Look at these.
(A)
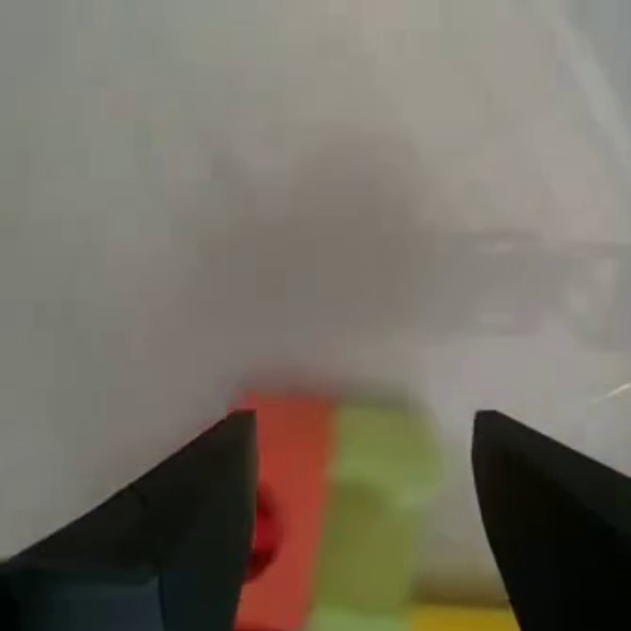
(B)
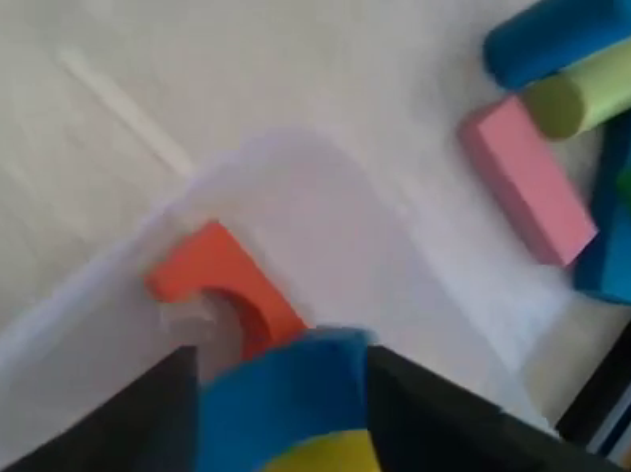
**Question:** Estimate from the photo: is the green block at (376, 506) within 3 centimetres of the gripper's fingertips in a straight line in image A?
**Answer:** No.

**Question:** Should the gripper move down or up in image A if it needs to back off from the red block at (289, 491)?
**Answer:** Up.

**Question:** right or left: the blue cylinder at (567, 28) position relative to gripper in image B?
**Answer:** Right.

